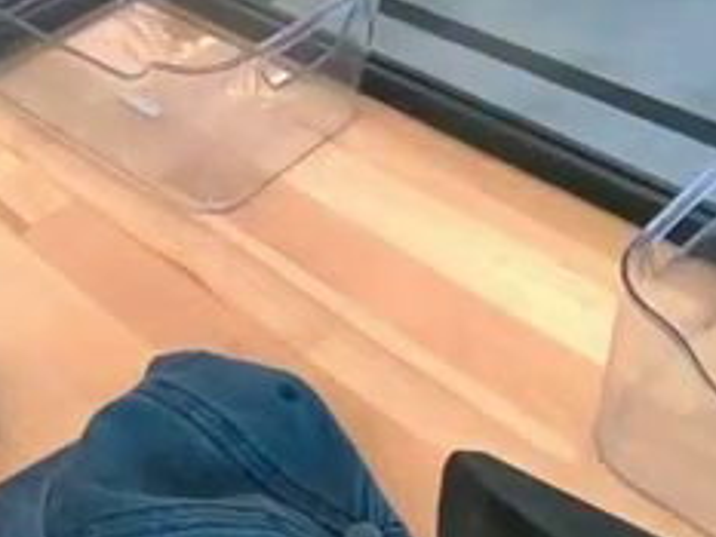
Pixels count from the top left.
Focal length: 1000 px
Tell me how far into the scene the spot at (81,56) sits, measured from the camera. Measure in cm. A rough figure will do. Reply in plain English.

Estimated at 57 cm.

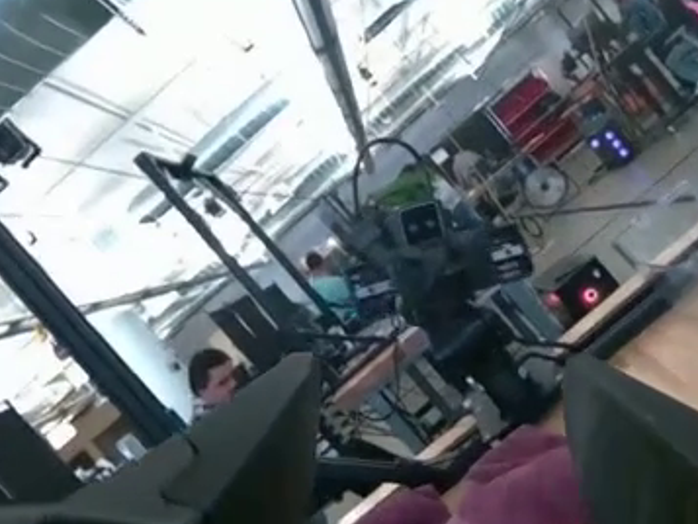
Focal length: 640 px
Tell me how far into the scene the spot at (55,98) sits, measured from the camera. Measure in cm. A rough figure will do. Reply in plain English.

Estimated at 335 cm.

